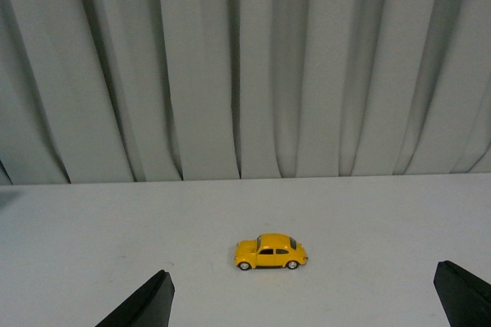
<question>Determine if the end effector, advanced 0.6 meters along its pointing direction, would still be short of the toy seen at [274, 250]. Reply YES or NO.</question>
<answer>NO</answer>
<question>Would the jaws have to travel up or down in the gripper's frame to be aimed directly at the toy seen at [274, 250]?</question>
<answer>down</answer>
